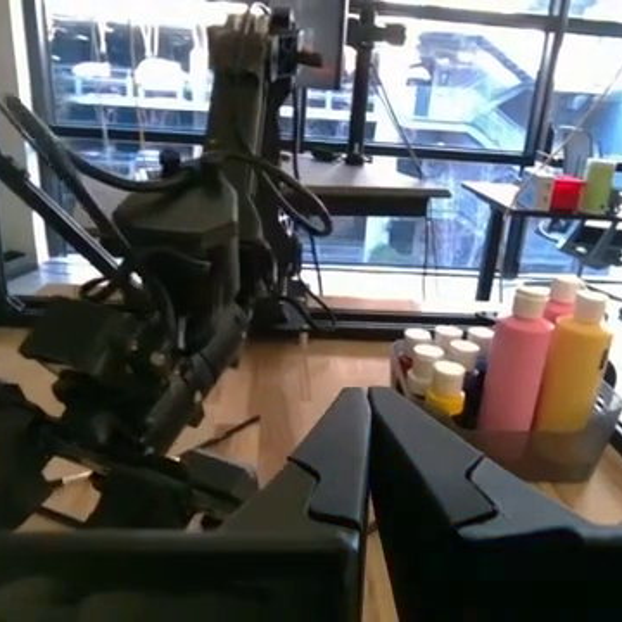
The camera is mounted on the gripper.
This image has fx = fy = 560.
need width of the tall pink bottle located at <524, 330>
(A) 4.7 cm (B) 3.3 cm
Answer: A
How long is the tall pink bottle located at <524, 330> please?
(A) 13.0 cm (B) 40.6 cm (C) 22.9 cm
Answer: A
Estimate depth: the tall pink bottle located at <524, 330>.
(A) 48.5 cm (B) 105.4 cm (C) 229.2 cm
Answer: A
